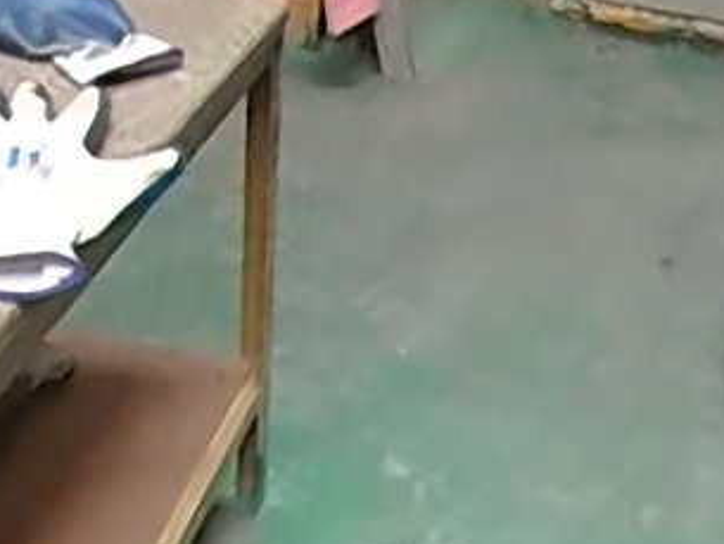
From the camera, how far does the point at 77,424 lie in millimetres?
1137

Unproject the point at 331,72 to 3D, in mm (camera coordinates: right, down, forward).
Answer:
(-52, -340, 2249)

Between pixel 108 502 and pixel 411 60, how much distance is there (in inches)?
53.11

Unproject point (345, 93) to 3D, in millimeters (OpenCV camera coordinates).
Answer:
(-28, -300, 2219)

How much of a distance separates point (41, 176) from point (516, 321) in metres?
1.021

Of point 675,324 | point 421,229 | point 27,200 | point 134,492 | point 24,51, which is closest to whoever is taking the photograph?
point 27,200

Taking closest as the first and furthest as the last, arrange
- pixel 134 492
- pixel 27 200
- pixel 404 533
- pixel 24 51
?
pixel 27 200
pixel 24 51
pixel 134 492
pixel 404 533

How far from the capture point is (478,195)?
6.455ft

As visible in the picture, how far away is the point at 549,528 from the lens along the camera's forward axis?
1310 mm

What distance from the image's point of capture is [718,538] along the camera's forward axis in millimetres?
1327

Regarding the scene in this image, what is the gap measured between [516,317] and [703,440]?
0.312 m

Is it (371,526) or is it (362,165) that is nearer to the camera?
(371,526)

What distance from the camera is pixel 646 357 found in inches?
62.71

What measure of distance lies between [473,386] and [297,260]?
31.3cm

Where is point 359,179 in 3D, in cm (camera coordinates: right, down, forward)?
(-0.3, -13.6, 194.2)

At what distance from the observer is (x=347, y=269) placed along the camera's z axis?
171.7cm

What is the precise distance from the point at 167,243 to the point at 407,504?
1.831ft

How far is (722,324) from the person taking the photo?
160.4 cm

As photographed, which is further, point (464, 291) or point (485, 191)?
point (485, 191)

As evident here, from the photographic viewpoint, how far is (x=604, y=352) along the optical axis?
1597 millimetres

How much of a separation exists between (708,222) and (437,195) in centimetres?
41.7

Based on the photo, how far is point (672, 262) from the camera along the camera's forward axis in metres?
1.701

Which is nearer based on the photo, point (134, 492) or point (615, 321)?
point (134, 492)
